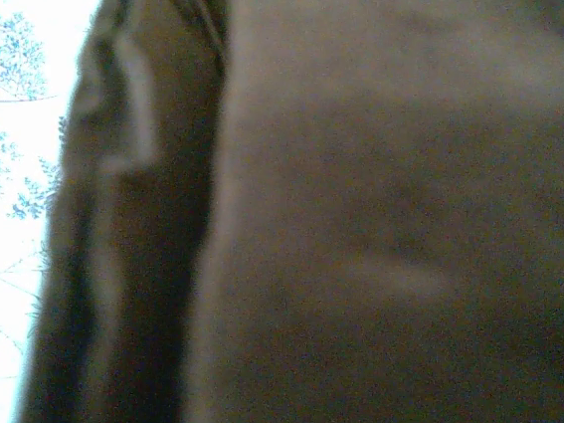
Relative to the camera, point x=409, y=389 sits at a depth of 6.5 cm.
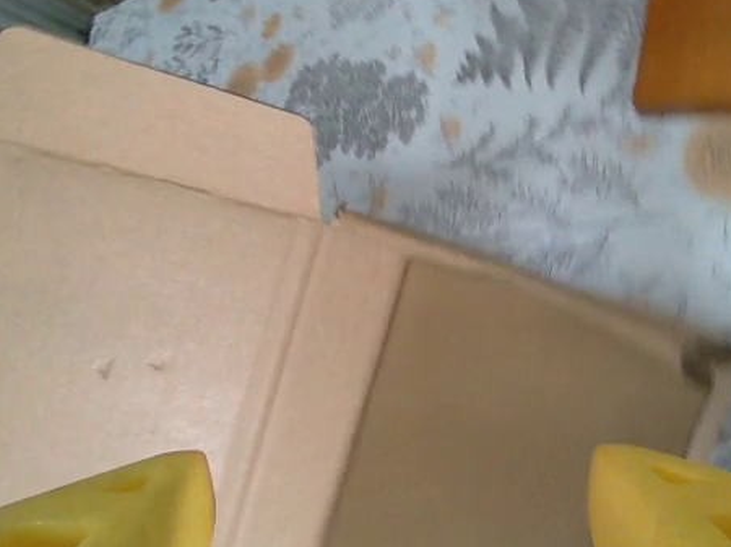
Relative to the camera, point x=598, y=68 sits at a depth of 31.7 cm.
